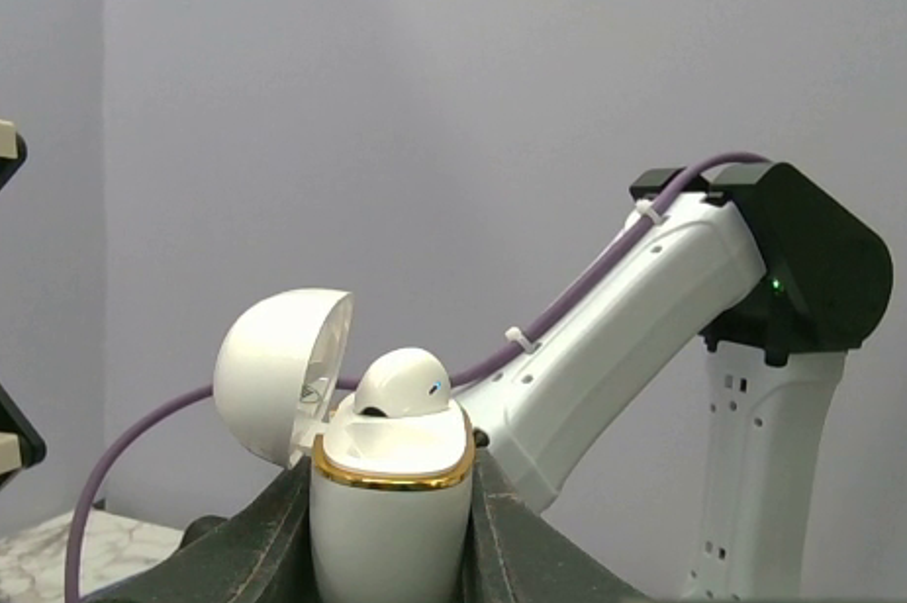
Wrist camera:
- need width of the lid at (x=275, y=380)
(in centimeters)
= 2
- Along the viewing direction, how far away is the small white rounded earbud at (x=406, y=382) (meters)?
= 0.13
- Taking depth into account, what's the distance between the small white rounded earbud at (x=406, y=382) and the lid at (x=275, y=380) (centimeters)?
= 2
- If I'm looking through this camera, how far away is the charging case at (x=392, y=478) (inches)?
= 4
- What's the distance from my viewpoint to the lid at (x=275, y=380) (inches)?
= 5
